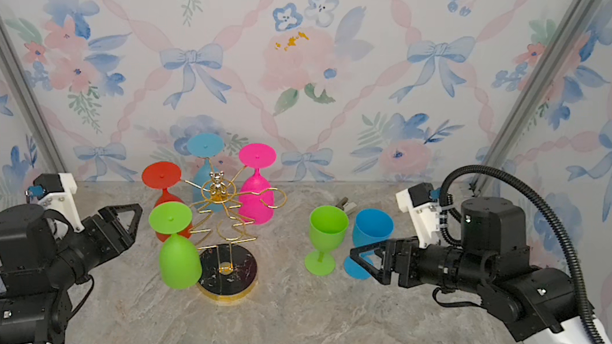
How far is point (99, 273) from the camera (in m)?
1.055
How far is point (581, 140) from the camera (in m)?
0.923
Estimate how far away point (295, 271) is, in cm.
105.8
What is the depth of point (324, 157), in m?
1.202
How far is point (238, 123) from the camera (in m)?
1.119
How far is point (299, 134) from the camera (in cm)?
114.5
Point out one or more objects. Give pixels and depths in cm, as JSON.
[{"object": "red wine glass", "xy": [163, 175], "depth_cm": 82.7}, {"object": "green wine glass on rack", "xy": [179, 262], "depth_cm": 81.8}, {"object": "gold wine glass rack", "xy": [228, 269], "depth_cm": 102.4}, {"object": "teal wine glass", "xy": [205, 146], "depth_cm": 88.1}, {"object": "pink wine glass", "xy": [257, 193], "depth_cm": 80.7}]
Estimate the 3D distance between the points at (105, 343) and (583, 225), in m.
1.033
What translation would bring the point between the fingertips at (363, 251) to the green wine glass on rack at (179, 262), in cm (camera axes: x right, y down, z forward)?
-31.5, 2.6, 12.3
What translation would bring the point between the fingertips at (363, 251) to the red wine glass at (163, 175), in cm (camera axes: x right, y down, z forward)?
-34.8, -13.9, 13.2
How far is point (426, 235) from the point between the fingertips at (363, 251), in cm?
10.9
